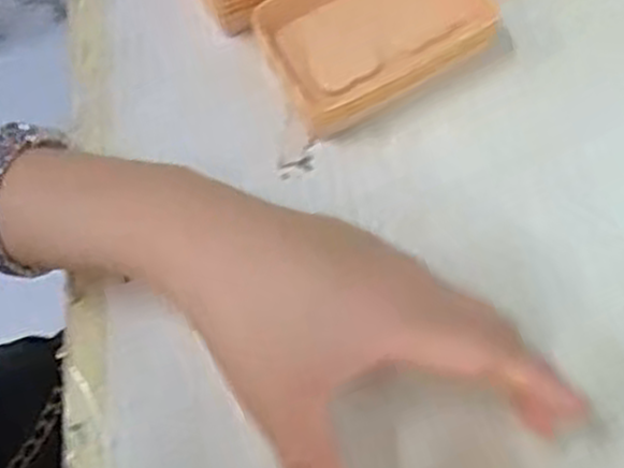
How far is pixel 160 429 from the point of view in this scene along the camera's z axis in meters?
0.367

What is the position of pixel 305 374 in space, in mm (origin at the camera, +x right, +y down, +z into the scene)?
(-2, 47, 292)

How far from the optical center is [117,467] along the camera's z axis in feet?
1.187

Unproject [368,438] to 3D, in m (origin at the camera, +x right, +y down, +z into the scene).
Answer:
(0.023, 0.083, 0.355)

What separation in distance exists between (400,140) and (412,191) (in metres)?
0.026

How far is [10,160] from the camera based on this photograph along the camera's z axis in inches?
12.43

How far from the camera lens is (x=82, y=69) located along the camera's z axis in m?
0.417

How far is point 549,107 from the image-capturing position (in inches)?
16.09

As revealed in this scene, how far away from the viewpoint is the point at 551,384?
11.85 inches

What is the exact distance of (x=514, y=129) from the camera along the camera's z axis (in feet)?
1.324

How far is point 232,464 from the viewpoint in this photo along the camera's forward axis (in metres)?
0.362

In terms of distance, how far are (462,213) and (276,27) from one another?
0.124m

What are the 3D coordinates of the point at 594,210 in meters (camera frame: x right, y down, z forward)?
(0.128, -0.011, 0.394)

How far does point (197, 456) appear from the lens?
36.4 centimetres
